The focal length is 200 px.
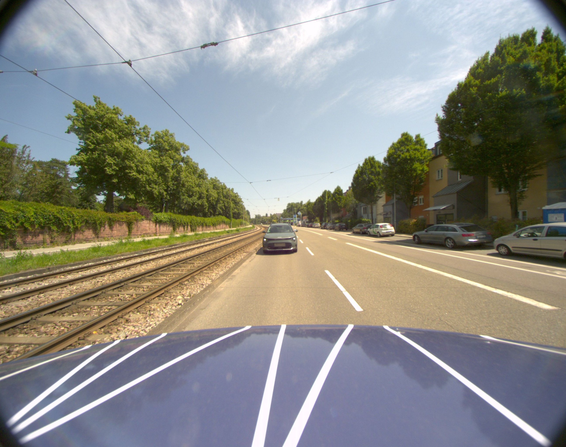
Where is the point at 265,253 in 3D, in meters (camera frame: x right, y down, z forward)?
(-0.96, 1.42, 10.16)

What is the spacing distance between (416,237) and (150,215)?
88.4 feet

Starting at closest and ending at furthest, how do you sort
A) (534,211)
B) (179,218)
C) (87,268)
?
(87,268), (534,211), (179,218)

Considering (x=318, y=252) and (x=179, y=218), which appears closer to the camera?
(x=318, y=252)

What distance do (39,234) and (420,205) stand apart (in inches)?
1450

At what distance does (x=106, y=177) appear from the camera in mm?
21409

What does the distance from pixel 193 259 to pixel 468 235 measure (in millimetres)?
14821

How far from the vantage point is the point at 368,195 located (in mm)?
33413

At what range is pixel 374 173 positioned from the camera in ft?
109

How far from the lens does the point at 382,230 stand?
70.7 feet

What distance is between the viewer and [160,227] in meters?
24.9

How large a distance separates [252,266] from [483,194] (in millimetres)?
22148

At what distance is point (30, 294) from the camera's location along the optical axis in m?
5.33

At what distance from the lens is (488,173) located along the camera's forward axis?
46.2 feet

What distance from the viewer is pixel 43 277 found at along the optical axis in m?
6.75

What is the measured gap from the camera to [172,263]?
903 centimetres

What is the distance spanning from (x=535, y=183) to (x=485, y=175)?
11.7 ft

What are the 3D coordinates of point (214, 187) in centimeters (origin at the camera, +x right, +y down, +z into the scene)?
(-1999, -1104, 5685)

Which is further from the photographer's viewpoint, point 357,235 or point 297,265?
point 357,235

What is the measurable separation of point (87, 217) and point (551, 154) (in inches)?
1206

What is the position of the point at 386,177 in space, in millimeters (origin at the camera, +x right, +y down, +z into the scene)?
(13556, -6347, 26371)

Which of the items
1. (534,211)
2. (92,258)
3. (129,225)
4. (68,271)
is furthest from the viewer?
(129,225)

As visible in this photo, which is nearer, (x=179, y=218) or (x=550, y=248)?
(x=550, y=248)
